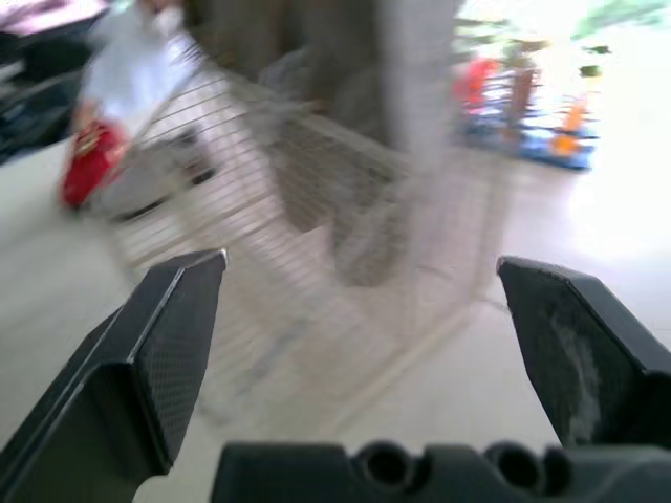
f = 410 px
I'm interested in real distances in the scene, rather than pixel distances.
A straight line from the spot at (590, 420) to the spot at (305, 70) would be 19.2 cm long.
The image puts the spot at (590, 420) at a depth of 6.8 cm.
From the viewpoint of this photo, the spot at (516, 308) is 9.4 cm away.
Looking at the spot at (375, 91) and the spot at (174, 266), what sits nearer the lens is the spot at (174, 266).
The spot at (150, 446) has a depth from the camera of 6.7 cm.
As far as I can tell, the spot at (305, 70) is 20.7 cm from the camera.
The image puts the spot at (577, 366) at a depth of 7.1 cm.
